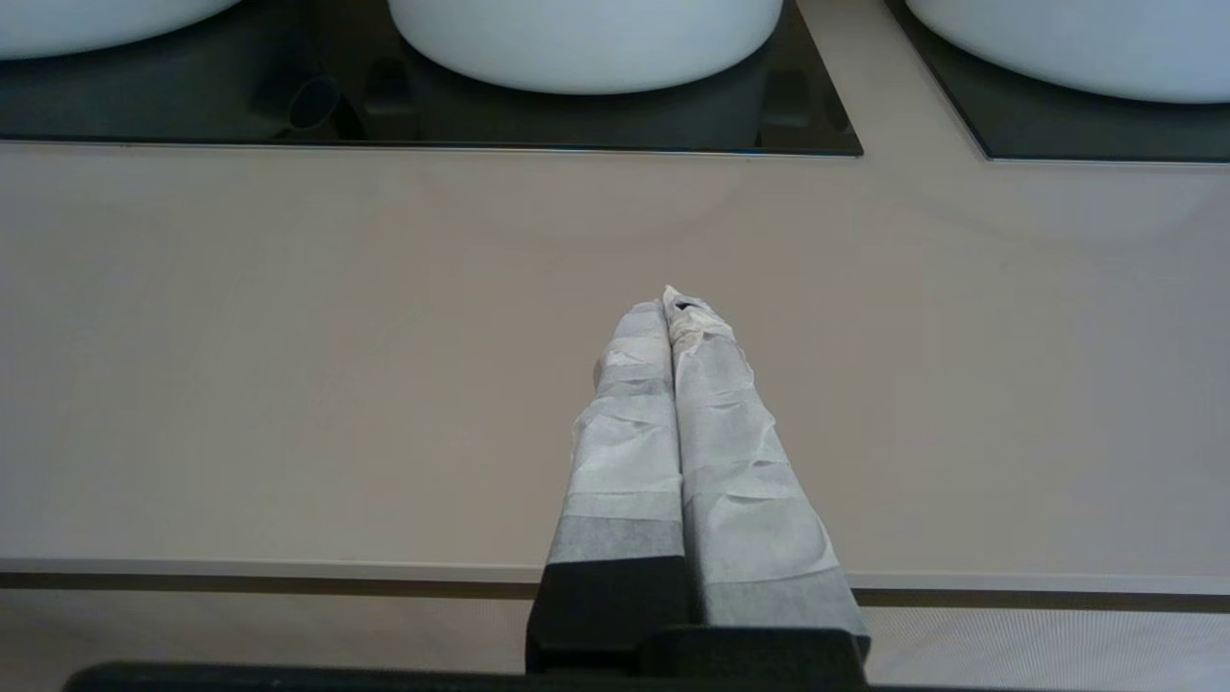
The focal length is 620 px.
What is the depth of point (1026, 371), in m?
0.296
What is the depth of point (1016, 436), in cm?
27.5
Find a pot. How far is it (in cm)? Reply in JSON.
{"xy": [557, 46], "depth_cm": 40.7}
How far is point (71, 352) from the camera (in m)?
0.305
